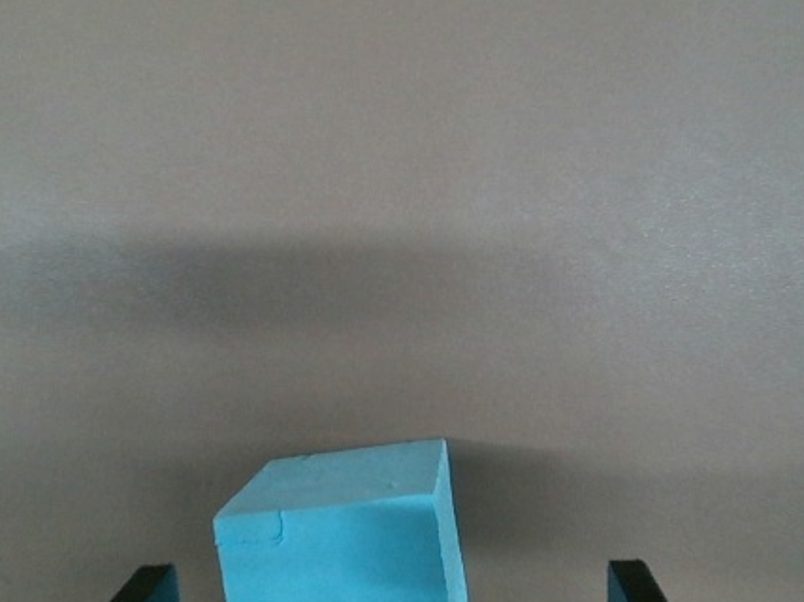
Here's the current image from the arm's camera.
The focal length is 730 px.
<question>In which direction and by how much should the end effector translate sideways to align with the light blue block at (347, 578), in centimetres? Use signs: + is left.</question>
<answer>1.4</answer>
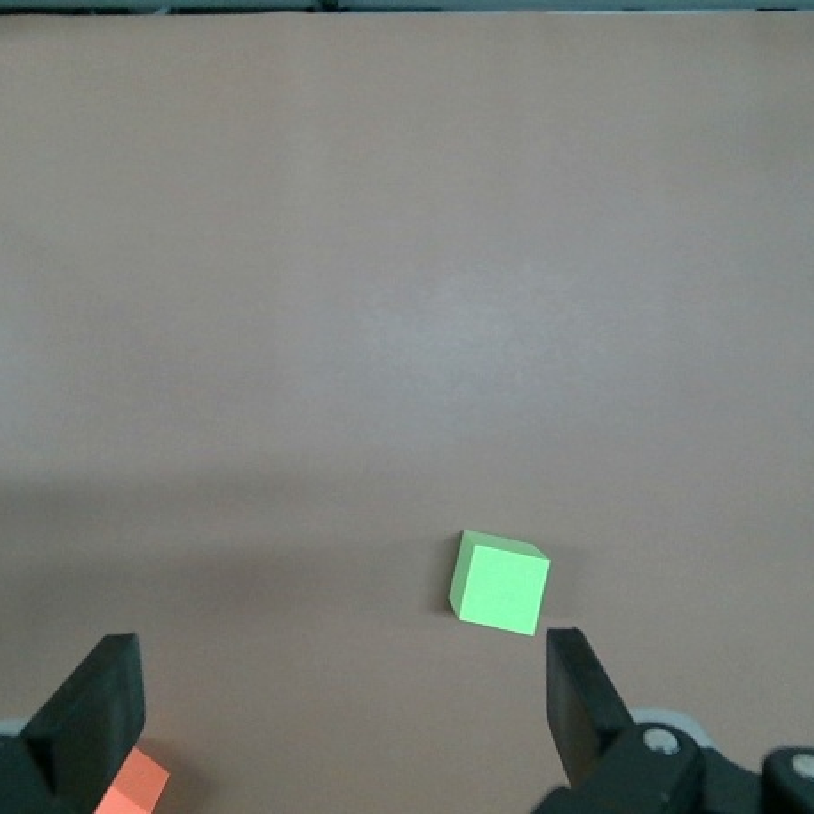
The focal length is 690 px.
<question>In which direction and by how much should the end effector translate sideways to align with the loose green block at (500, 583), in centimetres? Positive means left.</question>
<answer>-9.8</answer>
